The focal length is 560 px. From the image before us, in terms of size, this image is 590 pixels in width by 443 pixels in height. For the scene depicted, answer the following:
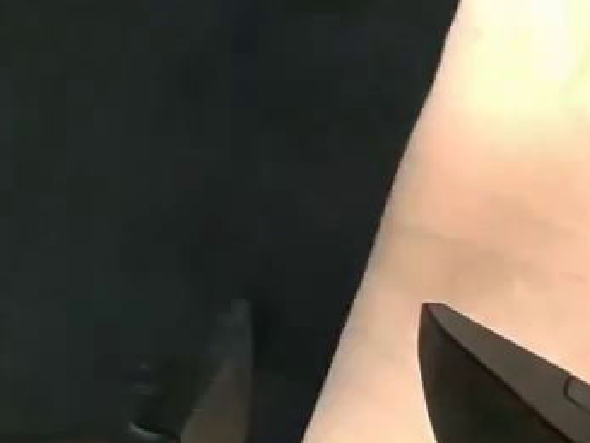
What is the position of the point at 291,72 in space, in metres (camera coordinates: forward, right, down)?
(0.111, -0.001, -0.030)

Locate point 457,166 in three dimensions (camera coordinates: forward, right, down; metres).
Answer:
(0.115, 0.034, -0.011)

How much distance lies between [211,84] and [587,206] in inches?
3.22

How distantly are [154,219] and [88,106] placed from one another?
0.03m

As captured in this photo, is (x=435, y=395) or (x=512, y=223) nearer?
(x=435, y=395)

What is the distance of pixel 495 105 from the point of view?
111 millimetres

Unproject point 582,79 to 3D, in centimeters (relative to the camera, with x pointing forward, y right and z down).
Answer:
(10.9, 5.7, -2.8)

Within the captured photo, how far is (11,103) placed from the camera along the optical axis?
11.4 centimetres

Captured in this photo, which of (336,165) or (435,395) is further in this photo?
(336,165)

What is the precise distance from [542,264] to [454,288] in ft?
0.06

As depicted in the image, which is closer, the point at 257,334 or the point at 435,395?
the point at 435,395

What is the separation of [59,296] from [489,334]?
0.302ft

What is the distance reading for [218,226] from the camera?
0.12m

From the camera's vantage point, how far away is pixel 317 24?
109 mm

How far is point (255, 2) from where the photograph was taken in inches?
4.25

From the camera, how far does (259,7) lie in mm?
108

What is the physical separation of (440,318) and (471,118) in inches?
1.67

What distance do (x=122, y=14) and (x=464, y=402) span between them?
95 mm

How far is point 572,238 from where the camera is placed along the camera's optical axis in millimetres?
117

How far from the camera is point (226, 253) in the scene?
0.394ft

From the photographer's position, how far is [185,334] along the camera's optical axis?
12.6 centimetres
